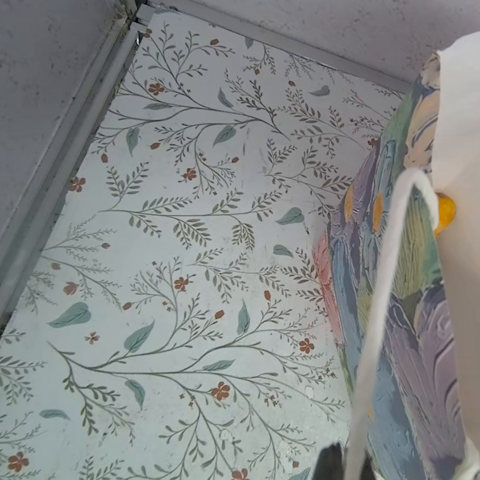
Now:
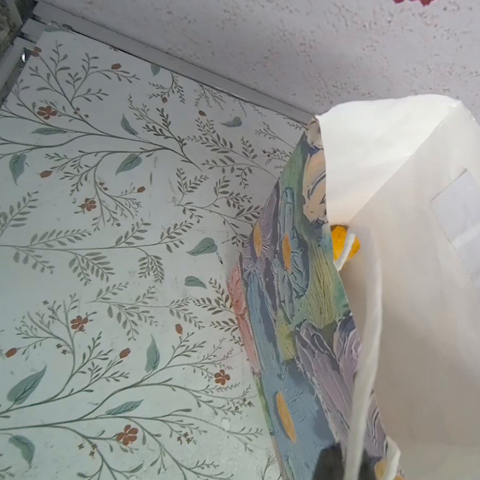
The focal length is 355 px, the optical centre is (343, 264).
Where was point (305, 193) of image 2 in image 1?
[409, 142]
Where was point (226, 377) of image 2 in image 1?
[310, 346]
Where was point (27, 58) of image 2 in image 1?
[140, 40]
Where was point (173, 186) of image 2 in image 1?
[263, 156]
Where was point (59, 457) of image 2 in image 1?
[164, 403]
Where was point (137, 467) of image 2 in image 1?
[229, 422]
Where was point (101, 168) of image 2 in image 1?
[201, 140]
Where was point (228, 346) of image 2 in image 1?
[313, 316]
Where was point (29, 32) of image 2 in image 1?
[142, 17]
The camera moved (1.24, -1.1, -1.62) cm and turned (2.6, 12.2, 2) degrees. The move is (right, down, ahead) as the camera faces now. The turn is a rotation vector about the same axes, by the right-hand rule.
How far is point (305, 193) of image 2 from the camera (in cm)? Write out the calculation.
Same point in image 1: (409, 142)
Lens distortion: small, but non-square pixels can throw off triangulation
Estimated depth ≈ 17.8 cm
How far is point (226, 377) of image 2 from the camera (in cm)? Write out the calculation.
Same point in image 1: (310, 346)
Lens distortion: small, but non-square pixels can throw off triangulation
Estimated depth ≈ 36.6 cm
